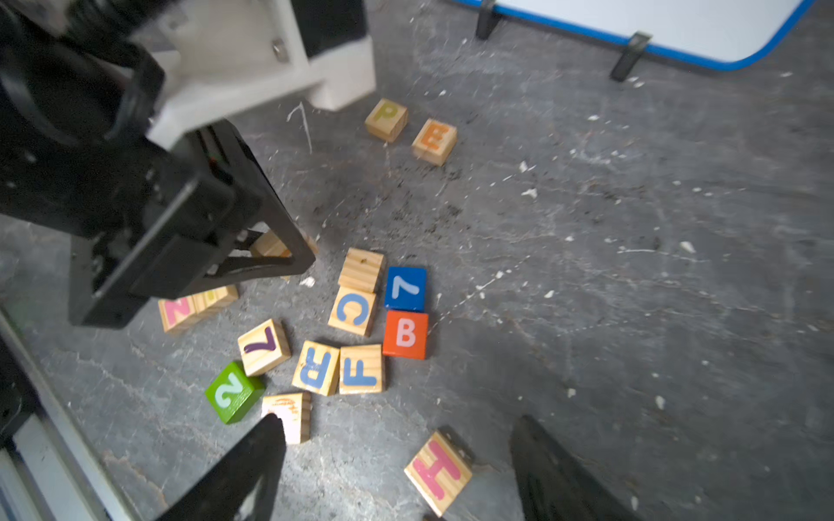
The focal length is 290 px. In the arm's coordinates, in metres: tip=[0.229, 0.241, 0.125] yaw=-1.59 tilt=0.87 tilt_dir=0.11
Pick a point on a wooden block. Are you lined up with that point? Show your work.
Wooden block: pixel (438, 473)
Going straight down, the gripper lands at: (428, 409)
Offset right in the image ≈ 0.007 m
Offset up in the image ≈ -0.032 m
Image right, in the arm's axes = (cos(yaw), sin(yaw)) = (cos(-1.59), sin(-1.59)) = (-0.019, -1.000)
Image up, in the arm's axes = (-sin(yaw), cos(yaw)) = (1.000, -0.019)
Move = offset right * image right + offset up * image up = 0.007 * (-0.019, -1.000) + (-0.032) * (1.000, -0.019) = (-0.032, -0.006) m
New position = tip + move = (0.229, 0.241) + (-0.032, -0.006) = (0.197, 0.235) m
Distance to move = sqrt((-0.032)^2 + (-0.006)^2) = 0.033 m
Lined up (within 0.02 m)? 0.033 >= 0.02, so no
